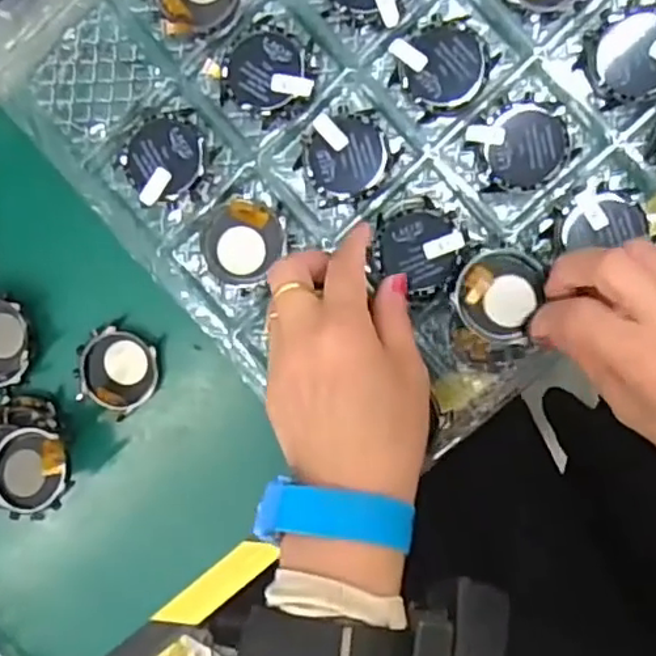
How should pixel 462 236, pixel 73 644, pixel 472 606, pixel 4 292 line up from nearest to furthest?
pixel 472 606
pixel 462 236
pixel 4 292
pixel 73 644

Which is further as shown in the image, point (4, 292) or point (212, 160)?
point (4, 292)

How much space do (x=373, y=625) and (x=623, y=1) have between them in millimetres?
308

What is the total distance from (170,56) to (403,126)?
0.127 m

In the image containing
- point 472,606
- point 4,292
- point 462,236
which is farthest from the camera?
point 4,292

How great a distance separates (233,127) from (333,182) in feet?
0.201

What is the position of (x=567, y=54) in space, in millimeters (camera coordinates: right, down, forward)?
(119, -136, 368)

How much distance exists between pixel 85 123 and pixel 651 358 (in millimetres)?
300

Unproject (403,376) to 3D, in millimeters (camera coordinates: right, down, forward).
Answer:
(32, 20, 317)

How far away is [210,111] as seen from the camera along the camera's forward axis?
38.8 cm

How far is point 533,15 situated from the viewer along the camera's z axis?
36.9 cm

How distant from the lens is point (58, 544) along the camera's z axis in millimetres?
493

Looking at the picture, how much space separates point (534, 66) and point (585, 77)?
0.026 meters

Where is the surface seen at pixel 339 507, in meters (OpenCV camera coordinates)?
(0.005, 0.074, 0.311)

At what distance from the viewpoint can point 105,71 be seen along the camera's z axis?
38.8 centimetres

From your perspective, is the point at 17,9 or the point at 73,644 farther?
the point at 73,644

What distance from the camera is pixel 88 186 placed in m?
0.396

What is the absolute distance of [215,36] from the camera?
379mm

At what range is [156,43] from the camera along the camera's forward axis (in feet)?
1.254

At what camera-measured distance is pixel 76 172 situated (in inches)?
15.55

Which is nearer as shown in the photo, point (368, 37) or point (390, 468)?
point (390, 468)

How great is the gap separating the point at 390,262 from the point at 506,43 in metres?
0.125

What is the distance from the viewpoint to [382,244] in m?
0.381
